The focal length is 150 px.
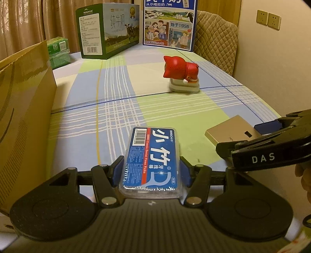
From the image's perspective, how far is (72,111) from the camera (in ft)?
0.79

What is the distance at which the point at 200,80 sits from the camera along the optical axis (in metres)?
0.34

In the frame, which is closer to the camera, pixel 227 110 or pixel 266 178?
pixel 266 178

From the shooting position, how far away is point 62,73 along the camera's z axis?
37.3 cm

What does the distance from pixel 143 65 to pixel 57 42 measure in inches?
12.69

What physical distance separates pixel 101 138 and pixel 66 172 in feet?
0.39

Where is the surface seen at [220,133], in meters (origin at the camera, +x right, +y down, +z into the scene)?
(0.100, 0.015, 0.196)

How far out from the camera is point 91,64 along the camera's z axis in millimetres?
418

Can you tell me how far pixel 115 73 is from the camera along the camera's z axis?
0.36 m

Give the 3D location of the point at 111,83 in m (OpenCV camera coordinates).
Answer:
(-0.091, -0.092, 0.316)

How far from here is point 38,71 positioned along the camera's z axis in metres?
0.18

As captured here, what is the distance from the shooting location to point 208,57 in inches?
27.51

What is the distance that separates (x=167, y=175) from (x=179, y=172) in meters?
0.01

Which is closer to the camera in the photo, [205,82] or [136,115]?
[136,115]

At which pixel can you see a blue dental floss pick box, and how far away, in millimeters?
(153, 156), 137 millimeters

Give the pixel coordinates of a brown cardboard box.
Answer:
(23, 116)

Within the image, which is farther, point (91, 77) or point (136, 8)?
point (136, 8)

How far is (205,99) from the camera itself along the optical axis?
0.923ft

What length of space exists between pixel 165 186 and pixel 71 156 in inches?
5.20
